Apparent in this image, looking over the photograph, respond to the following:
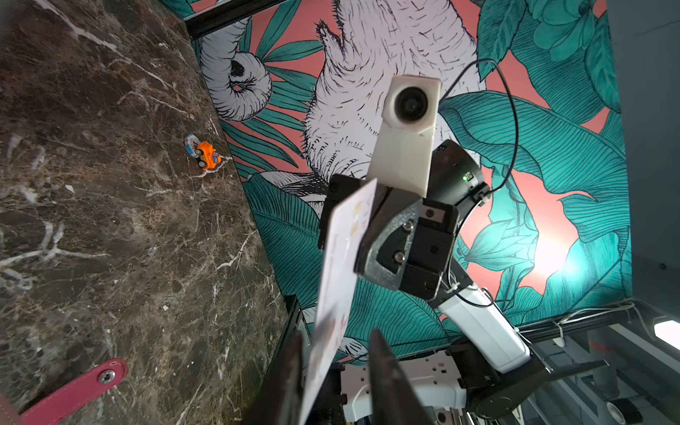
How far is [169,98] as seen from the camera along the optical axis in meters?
0.418

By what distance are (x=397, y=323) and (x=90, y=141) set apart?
0.778 meters

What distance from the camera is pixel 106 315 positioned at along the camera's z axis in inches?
9.20

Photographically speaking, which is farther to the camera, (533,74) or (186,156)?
(533,74)

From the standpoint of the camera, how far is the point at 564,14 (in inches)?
22.20

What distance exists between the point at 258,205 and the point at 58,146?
460 mm

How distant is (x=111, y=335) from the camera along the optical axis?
234 millimetres

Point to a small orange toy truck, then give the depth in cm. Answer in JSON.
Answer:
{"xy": [208, 154], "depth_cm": 44.1}

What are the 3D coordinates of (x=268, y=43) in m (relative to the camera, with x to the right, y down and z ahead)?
(-0.168, -0.391, 0.611)

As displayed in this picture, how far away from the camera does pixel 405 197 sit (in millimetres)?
161

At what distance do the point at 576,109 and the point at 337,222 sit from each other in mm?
838

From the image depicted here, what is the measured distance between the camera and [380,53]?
23.54 inches

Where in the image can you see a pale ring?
(191, 143)

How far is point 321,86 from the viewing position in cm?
62.0

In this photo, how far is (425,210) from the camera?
0.186m

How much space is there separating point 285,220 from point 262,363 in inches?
13.20

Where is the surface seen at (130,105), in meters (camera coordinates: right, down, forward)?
(-0.283, -0.132, 0.330)

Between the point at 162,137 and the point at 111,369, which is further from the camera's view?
the point at 162,137

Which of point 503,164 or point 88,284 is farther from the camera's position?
point 503,164
